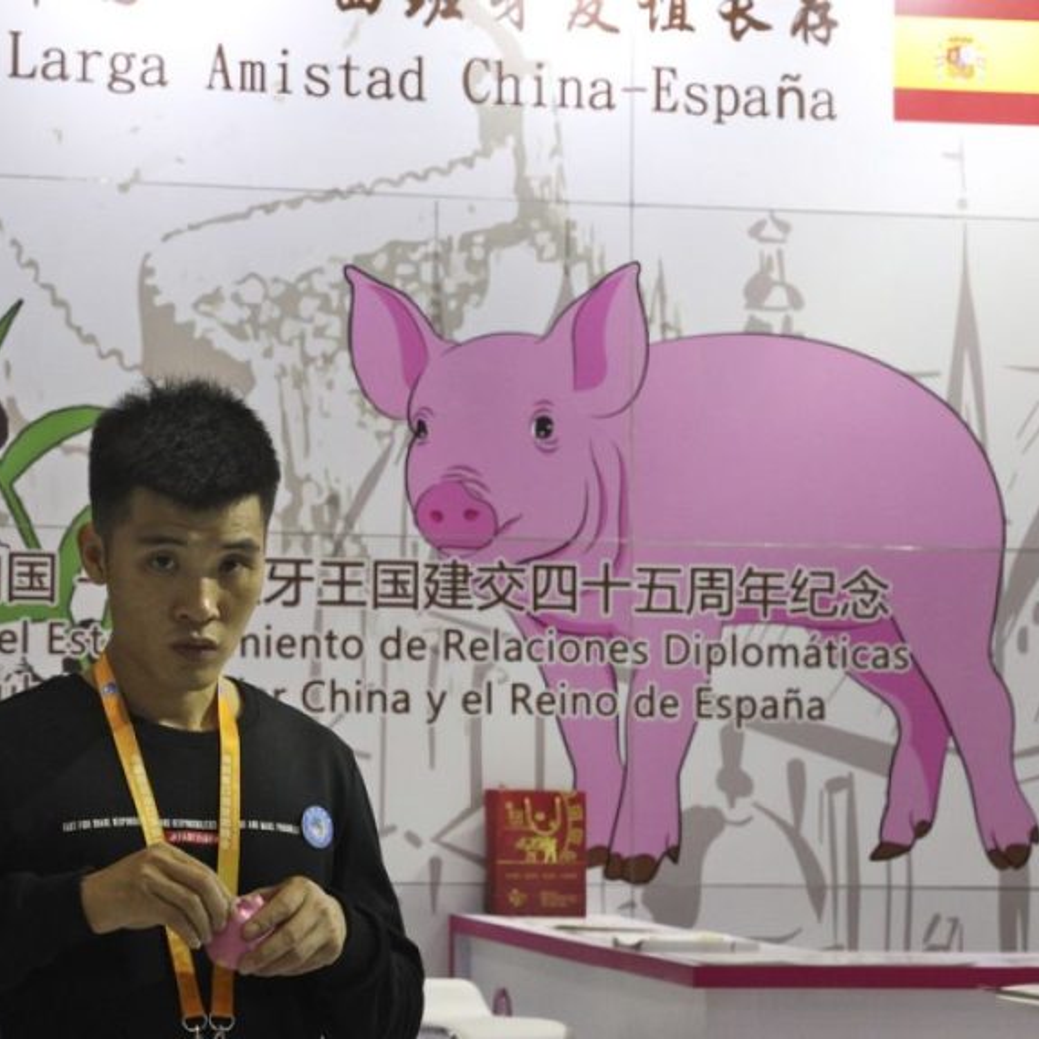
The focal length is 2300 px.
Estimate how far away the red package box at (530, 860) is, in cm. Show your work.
Opposite edges: (535, 789), (535, 917)
Real span ≈ 30.8 cm
Span in the image = 917 - 789 = 128 px
Depth = focal length · real span / span in the image = 2300 · 30.8 / 128 = 553.4 cm
